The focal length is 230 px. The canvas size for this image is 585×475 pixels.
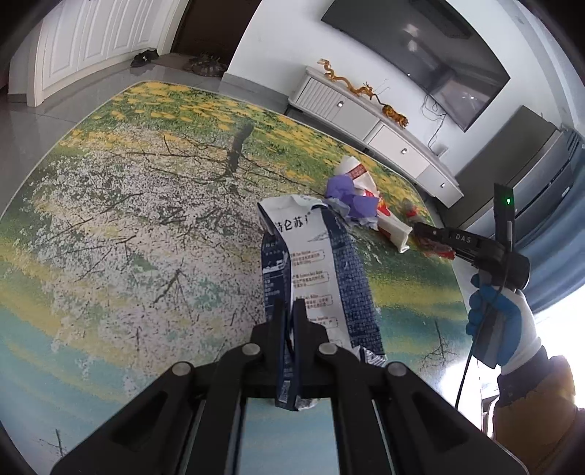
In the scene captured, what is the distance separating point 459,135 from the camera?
1505 mm

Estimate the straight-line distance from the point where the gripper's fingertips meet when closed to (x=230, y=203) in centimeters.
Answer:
10.0

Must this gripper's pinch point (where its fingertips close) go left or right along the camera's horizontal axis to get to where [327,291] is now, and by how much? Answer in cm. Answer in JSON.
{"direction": "right", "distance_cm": 2.2}

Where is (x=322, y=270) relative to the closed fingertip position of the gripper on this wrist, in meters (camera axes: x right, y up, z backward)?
(0.020, 0.020, -0.002)

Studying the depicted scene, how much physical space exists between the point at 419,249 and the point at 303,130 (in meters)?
0.263

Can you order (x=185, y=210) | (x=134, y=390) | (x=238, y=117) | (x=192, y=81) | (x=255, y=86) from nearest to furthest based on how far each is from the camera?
(x=134, y=390)
(x=185, y=210)
(x=238, y=117)
(x=192, y=81)
(x=255, y=86)

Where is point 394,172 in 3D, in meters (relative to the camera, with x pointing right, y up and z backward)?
(0.227, 0.160, -0.432)

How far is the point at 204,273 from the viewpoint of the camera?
0.455 feet

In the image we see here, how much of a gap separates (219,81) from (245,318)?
1976 mm

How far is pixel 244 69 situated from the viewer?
4.544ft

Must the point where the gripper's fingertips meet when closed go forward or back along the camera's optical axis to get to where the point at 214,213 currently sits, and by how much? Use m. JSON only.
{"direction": "forward", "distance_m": 0.038}

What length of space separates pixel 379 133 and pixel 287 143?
5.001 feet

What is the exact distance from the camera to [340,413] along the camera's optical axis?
0.159 ft

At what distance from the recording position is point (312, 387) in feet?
0.208

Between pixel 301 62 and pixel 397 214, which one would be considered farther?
pixel 301 62

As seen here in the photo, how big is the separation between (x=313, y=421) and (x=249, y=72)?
202.3 centimetres

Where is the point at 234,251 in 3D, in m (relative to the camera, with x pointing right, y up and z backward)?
(-0.039, -0.004, -0.158)

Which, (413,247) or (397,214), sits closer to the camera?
(413,247)

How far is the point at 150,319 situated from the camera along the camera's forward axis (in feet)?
0.349

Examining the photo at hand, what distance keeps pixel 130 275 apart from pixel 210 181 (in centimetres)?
10.7

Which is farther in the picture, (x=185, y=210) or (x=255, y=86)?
(x=255, y=86)

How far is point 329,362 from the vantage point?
70mm

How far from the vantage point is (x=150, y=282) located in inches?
4.64

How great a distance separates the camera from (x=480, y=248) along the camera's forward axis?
0.585ft

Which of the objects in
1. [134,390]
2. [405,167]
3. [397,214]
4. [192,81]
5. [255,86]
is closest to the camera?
[134,390]

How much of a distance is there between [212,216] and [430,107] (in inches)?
84.28

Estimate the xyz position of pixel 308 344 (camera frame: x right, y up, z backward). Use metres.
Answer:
(0.007, -0.038, -0.082)
